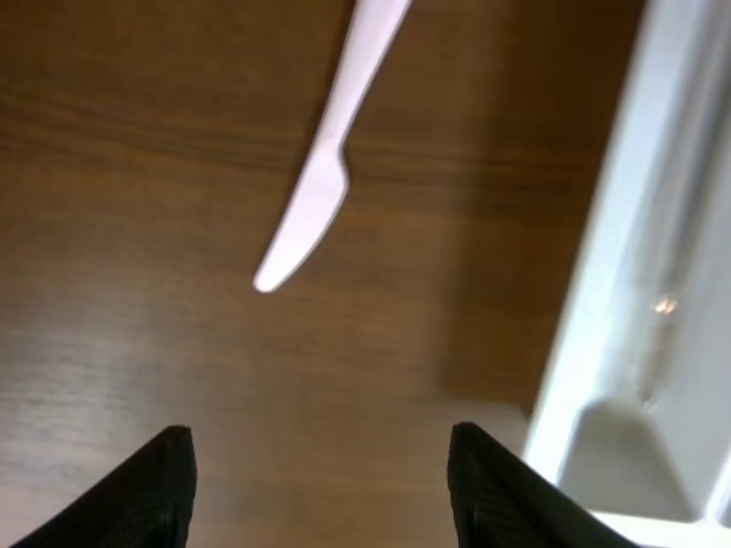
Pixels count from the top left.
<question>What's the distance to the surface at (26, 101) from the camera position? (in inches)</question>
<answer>The surface at (26, 101) sits about 9.0 inches away.</answer>
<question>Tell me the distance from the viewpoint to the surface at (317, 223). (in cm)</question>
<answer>Its depth is about 24.6 centimetres.</answer>
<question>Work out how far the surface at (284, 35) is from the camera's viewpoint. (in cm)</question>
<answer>22.2 centimetres from the camera.</answer>
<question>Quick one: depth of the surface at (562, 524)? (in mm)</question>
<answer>About 60 millimetres.</answer>
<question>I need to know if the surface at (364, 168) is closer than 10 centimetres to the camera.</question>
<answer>No</answer>
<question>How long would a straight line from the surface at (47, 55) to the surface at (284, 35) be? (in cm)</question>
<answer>roughly 11.4 centimetres</answer>
